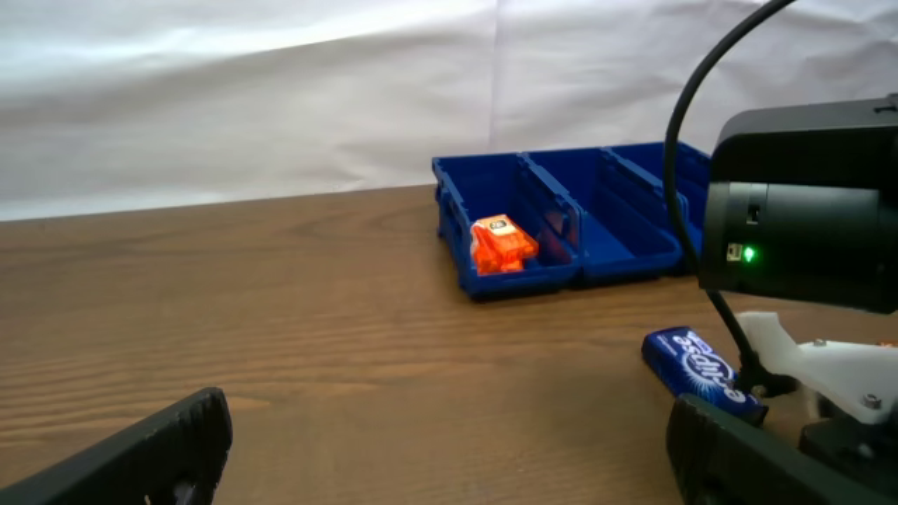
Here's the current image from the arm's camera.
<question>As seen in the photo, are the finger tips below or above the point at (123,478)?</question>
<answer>above</answer>
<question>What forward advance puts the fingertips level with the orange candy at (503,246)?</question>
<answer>about 30.1 cm</answer>
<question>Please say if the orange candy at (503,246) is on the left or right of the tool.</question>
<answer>right</answer>
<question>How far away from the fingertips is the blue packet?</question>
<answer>about 27.0 cm</answer>
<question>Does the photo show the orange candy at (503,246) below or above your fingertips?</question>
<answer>above</answer>
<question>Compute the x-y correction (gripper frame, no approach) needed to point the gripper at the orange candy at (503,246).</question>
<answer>3.8 cm right, then 10.2 cm down</answer>
